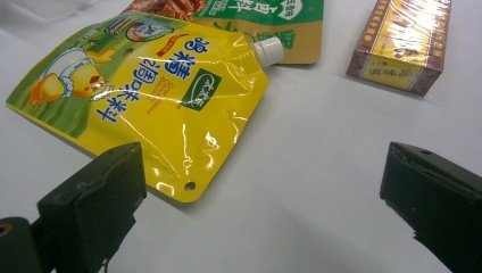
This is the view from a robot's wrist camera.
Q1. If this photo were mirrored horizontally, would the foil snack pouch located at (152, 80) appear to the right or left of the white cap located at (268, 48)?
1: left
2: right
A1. 2

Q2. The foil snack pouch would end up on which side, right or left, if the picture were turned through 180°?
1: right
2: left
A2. 1

